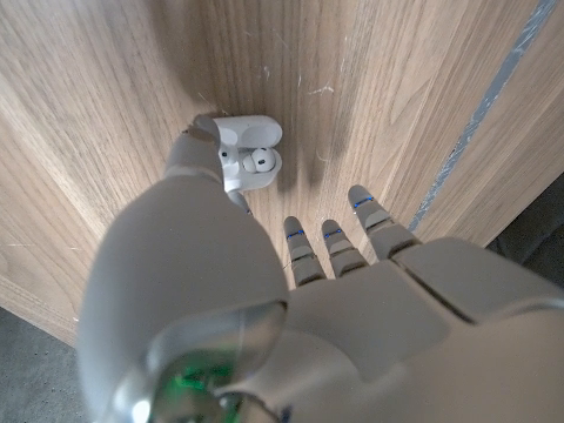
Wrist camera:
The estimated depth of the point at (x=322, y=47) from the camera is 165 mm.
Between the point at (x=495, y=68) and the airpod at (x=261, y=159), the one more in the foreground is the airpod at (x=261, y=159).
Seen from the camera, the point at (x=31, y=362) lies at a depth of 791 mm.
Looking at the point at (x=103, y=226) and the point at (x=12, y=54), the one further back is the point at (x=103, y=226).
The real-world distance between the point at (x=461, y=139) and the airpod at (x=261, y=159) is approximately 229 mm.
